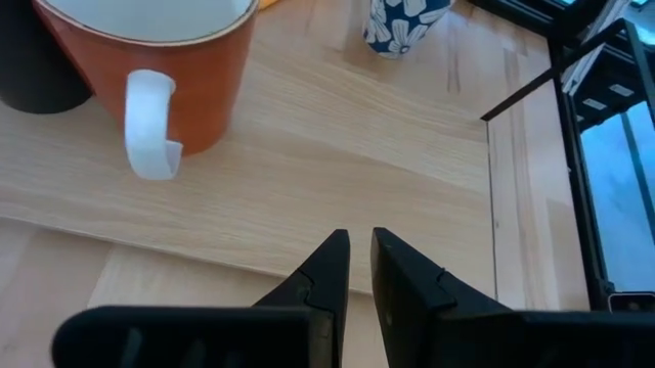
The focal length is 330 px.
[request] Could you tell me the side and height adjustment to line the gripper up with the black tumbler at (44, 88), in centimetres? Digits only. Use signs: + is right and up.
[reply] (-17.9, 4.4)
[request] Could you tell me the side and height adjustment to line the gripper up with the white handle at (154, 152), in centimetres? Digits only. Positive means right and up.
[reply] (-8.4, 2.2)
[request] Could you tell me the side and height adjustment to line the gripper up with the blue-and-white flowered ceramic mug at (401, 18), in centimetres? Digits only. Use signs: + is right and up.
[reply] (6.3, 10.4)
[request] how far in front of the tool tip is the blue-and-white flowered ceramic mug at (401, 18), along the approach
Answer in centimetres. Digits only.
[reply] 28.6
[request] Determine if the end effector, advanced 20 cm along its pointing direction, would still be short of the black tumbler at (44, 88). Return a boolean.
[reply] False
